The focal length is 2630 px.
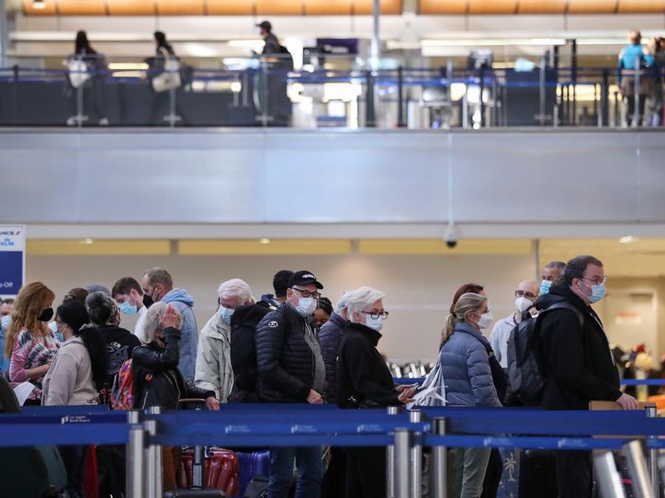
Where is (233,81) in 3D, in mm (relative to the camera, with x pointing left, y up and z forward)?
(1414, 2388, 37524)

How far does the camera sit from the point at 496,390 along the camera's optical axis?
61.2 feet

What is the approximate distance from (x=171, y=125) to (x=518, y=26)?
14.5 m

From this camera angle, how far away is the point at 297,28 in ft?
170

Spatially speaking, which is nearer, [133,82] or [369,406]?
[369,406]

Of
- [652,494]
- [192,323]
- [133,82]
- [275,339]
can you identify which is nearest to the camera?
[652,494]

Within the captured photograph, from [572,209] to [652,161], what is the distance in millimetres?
1460

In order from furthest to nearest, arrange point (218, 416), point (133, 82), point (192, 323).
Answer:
point (133, 82), point (192, 323), point (218, 416)

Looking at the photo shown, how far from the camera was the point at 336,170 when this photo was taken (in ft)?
130

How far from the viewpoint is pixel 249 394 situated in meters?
19.0

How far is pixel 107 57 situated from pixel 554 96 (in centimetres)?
644

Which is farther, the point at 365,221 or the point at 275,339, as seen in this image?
the point at 365,221

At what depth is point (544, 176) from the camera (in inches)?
1558

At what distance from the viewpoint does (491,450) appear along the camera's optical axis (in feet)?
57.2

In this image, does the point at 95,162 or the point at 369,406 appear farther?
the point at 95,162

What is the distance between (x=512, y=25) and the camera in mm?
51740

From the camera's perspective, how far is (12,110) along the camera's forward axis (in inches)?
1522

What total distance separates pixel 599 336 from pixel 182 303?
725 centimetres

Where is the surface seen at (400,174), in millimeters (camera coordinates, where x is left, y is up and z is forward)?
(-1028, 1128, 39600)

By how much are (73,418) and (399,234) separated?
25592mm

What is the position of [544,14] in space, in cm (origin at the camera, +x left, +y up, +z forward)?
(-421, 465, 5212)

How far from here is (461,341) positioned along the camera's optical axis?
1733 centimetres

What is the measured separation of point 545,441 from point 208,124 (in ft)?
87.7
